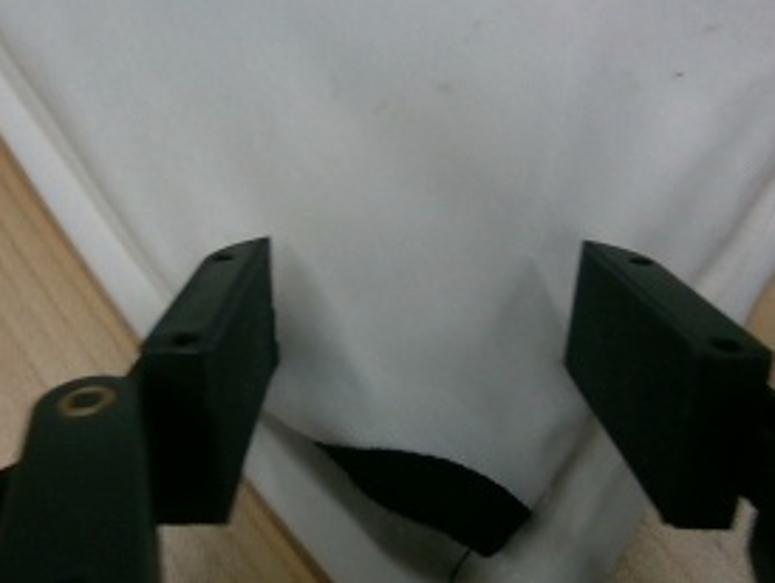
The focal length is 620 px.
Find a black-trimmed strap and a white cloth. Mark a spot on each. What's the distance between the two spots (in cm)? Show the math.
Black-trimmed strap: pixel (431, 491), depth ≈ 8.9 cm
White cloth: pixel (436, 91), depth ≈ 13.0 cm
Offset in the image plane ≈ 6.8 cm
Depth offset = 13.0 - 8.9 = 4.1 cm
Distance = √(offset in the image plane² + depth offset²) = √(6.8² + 4.1²) = 7.9 cm
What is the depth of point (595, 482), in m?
0.100
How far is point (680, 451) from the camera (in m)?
0.065
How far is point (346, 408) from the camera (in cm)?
10.5
